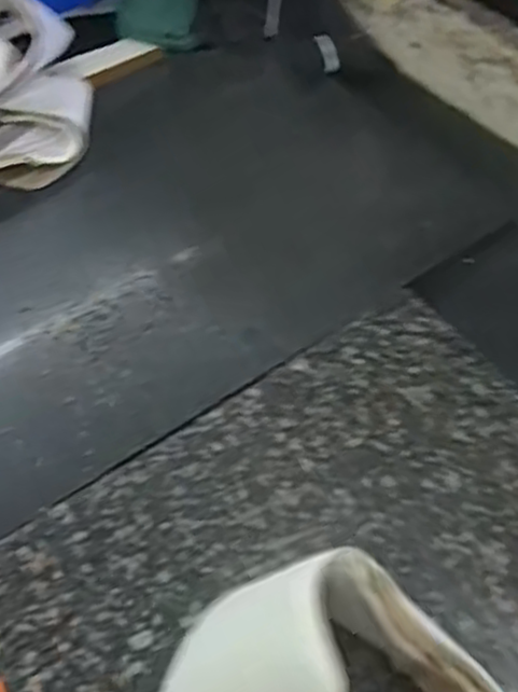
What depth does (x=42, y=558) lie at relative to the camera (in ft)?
1.529

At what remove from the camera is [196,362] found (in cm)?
54.3

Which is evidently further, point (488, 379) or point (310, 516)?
point (488, 379)

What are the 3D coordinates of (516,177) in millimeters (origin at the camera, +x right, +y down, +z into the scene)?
(215, -141, 643)

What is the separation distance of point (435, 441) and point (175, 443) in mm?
163

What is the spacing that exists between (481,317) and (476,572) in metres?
0.202

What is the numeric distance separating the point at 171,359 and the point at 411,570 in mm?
207

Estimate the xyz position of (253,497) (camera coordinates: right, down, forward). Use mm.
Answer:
(-3, 89, 483)

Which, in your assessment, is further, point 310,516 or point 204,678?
point 310,516

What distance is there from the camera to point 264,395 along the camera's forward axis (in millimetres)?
522

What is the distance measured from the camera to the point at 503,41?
0.623 metres

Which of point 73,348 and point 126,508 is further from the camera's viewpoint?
point 73,348

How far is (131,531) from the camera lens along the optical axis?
47.4 centimetres

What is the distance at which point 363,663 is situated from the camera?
0.435 metres

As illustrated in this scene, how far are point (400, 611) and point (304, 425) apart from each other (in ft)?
0.531

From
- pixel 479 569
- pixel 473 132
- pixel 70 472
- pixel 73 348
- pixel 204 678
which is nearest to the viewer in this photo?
pixel 204 678

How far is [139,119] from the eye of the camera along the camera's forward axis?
767 millimetres

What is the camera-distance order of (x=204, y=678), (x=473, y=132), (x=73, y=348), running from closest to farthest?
1. (x=204, y=678)
2. (x=73, y=348)
3. (x=473, y=132)

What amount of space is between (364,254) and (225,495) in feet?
0.705

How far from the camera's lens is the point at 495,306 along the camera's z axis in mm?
586

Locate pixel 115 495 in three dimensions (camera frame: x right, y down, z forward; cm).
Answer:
(-8.6, 8.9, 48.6)

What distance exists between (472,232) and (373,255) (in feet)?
0.262

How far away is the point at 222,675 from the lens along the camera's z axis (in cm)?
38.9
